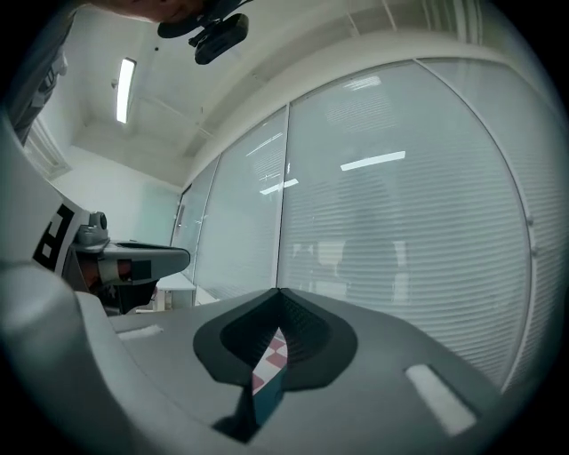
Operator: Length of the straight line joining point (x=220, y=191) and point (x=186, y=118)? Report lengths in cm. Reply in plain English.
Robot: Measured in 3D, the distance from point (x=220, y=191) to point (x=186, y=118) is 185.4 centimetres.
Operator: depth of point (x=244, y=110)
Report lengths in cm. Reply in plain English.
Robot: Relative to the camera, point (x=244, y=110) sits at a depth of 145.1 centimetres.
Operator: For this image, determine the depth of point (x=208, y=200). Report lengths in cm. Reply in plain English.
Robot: The depth of point (x=208, y=200) is 130.3 centimetres.
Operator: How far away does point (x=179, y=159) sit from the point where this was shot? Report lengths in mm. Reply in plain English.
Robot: The depth of point (x=179, y=159) is 2491 millimetres.
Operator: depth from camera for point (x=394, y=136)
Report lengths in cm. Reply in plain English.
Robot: From the viewpoint of this photo, point (x=394, y=136) is 40.5 centimetres away.
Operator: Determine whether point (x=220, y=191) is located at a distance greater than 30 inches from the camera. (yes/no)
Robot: yes
